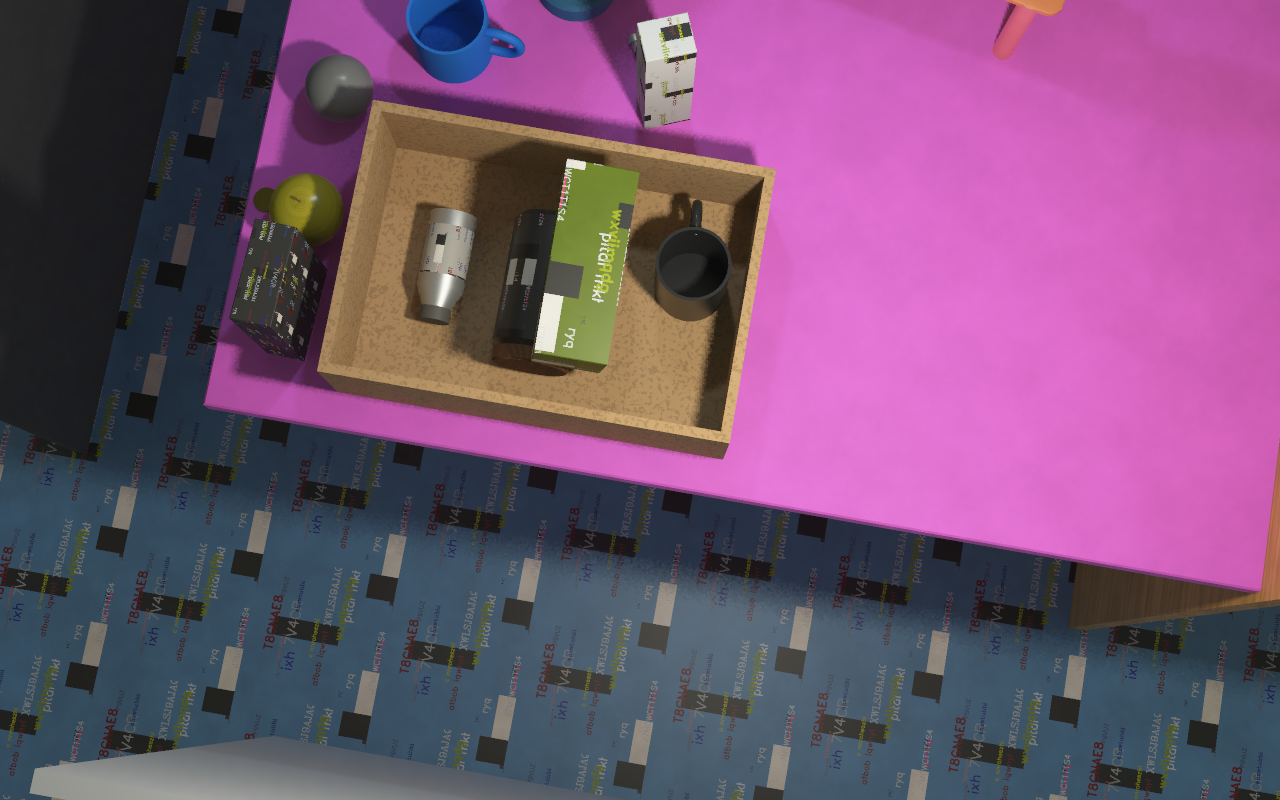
camera-to-box at column 585, row 266 distance ... 163 cm
distance between the mug at column 456, row 38 and the ball at column 339, row 88 ... 14 cm
the mug at column 456, row 38 range from camera ... 184 cm
the ball at column 339, row 88 depth ... 177 cm
the coin at column 263, row 199 observed depth ... 181 cm
viewer distance to the spot at pixel column 237, row 308 ... 162 cm
closer: the spot at pixel column 2, row 61 or the spot at pixel column 716, row 169 ... the spot at pixel column 716, row 169
